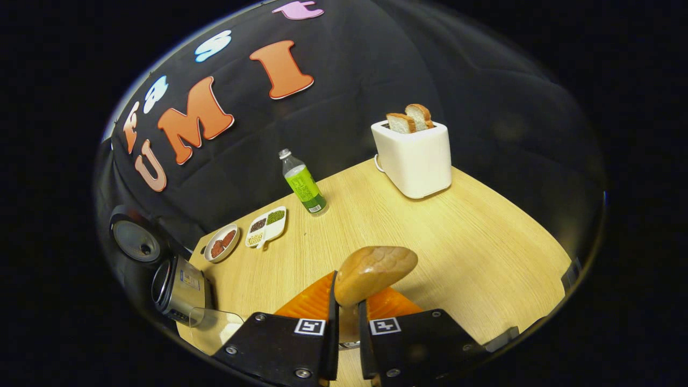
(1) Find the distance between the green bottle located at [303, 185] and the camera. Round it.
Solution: 39 centimeters
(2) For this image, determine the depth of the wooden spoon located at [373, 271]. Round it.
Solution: 8 centimeters
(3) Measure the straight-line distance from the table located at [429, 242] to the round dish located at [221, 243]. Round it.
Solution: 65 centimeters
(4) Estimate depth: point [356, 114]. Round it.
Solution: 54 centimeters
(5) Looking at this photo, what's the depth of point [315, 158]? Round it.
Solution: 61 centimeters
